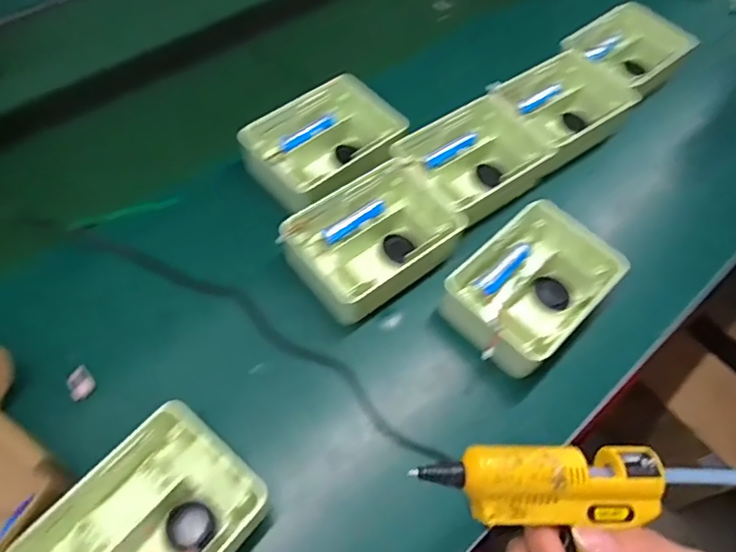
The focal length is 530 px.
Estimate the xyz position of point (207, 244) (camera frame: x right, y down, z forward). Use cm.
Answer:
(-15.7, -3.1, 52.4)

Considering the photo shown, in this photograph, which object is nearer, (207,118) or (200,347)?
(200,347)

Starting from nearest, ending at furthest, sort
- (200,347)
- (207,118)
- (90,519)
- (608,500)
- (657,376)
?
(608,500)
(90,519)
(200,347)
(207,118)
(657,376)

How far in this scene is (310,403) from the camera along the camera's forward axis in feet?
1.463

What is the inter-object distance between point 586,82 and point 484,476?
1.740ft

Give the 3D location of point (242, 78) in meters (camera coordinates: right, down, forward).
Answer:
(-0.148, -0.233, 0.629)

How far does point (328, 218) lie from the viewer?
51.0 centimetres

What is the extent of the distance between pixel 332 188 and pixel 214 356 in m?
0.190

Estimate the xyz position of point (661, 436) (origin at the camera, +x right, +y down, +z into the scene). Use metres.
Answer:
(0.550, 0.300, 0.999)

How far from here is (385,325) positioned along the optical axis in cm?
48.9

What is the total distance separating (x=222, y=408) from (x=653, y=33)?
0.681 meters

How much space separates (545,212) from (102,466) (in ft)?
1.403

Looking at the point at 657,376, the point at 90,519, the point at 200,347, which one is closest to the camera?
the point at 90,519

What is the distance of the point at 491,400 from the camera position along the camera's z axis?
18.94 inches

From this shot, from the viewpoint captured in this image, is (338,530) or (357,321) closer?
(338,530)

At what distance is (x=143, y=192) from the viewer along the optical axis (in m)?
0.613

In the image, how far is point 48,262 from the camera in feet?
1.659

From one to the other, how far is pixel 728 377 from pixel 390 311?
0.784 m

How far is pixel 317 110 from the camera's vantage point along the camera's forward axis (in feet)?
1.895

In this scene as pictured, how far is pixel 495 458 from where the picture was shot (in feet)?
0.965

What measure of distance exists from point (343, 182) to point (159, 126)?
248 millimetres

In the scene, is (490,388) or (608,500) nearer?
(608,500)

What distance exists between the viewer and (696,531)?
955mm
